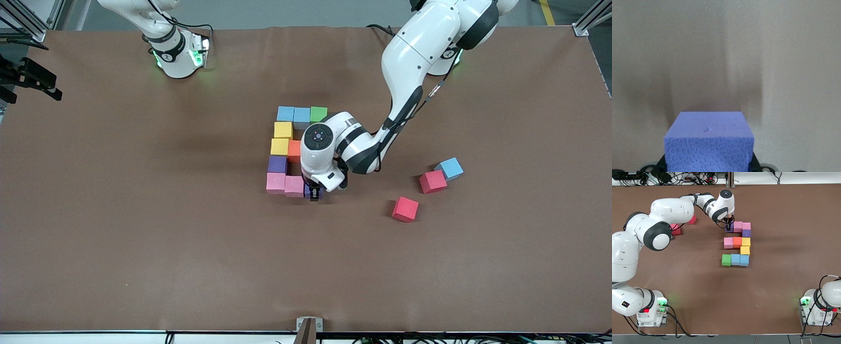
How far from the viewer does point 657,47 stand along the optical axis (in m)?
0.16

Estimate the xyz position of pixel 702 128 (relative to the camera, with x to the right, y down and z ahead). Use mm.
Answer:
(-18, 31, 128)

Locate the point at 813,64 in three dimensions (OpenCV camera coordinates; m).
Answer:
(0.083, -0.021, 0.173)

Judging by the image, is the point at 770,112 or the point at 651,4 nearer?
the point at 651,4

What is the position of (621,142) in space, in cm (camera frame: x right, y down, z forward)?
(-10.5, 5.7, 17.3)

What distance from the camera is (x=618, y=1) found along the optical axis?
0.15 m

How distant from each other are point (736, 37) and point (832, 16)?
9.0 cm

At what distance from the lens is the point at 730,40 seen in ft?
0.54

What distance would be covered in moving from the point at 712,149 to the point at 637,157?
106 millimetres

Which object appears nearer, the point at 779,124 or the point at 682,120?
the point at 682,120

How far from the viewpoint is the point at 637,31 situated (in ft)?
0.52

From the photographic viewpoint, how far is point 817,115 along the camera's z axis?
18.1 cm

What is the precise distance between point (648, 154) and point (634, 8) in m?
0.14

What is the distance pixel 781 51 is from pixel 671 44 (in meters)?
0.10

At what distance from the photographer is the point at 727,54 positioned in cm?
16.6

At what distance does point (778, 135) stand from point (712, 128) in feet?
0.28

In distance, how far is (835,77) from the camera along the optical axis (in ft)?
0.58

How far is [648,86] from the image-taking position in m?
0.17

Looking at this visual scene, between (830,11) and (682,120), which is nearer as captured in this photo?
(682,120)

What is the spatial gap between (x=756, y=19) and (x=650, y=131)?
14.7 cm

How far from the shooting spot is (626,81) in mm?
164
